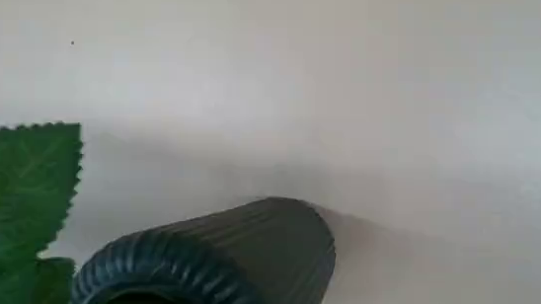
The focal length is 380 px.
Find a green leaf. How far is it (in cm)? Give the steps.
Pixel: (25, 166)
Edges: (26, 126), (26, 256)
Apparent size = 256 - 126 = 130 px
True size ≈ 3.8 cm
Depth = focal length * true size / apparent size = 380 * 3.8 / 130 = 11.1 cm
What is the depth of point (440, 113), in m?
0.281
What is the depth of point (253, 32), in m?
0.319
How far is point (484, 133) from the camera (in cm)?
27.3
